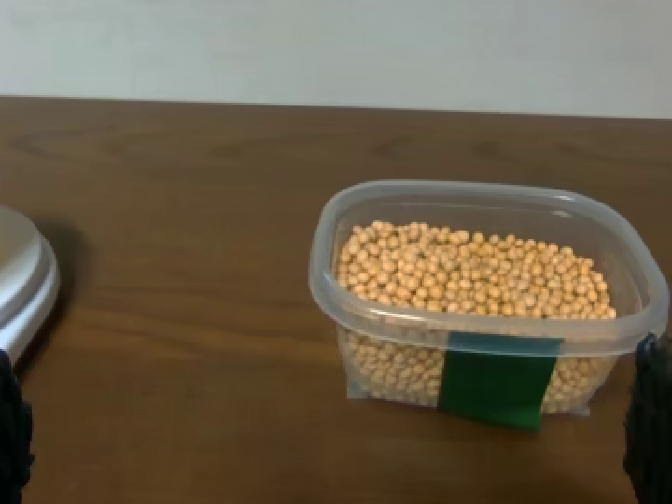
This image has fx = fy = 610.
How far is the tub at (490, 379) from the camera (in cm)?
26.1
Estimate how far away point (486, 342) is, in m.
0.249
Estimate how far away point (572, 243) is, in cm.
32.5
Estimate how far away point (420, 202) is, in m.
0.343
